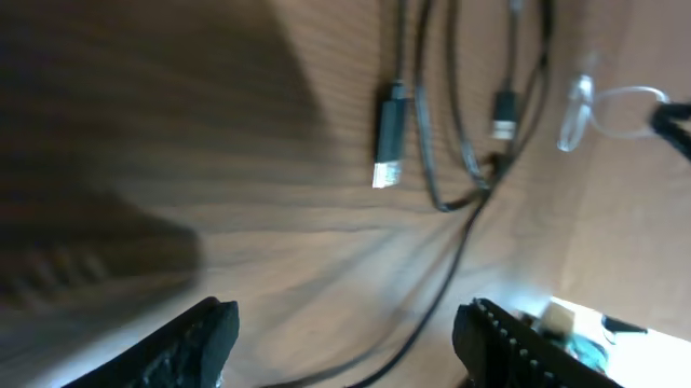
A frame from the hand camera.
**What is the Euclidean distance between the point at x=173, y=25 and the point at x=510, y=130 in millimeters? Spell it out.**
two hundred seventy-five millimetres

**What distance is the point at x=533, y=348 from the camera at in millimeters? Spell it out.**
sixty-seven millimetres

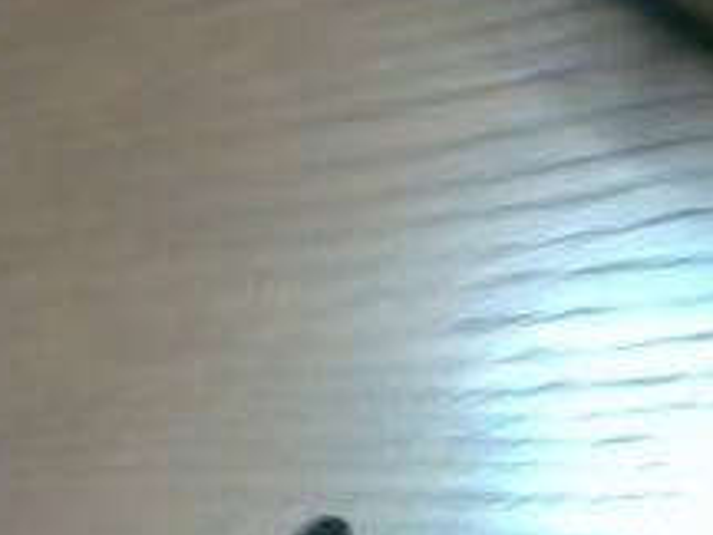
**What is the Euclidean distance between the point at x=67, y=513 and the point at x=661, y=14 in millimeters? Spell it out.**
one hundred thirty-two millimetres

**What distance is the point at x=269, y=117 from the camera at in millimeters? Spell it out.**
one hundred fifty-five millimetres

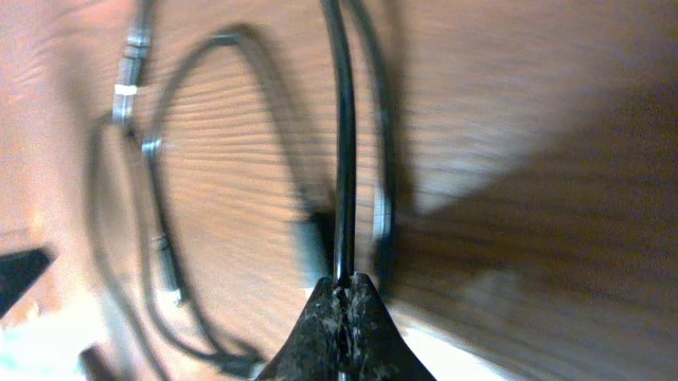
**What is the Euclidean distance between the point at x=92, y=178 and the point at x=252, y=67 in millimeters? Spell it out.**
two hundred sixty-one millimetres

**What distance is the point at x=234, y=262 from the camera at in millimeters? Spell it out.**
one hundred fifty-five millimetres

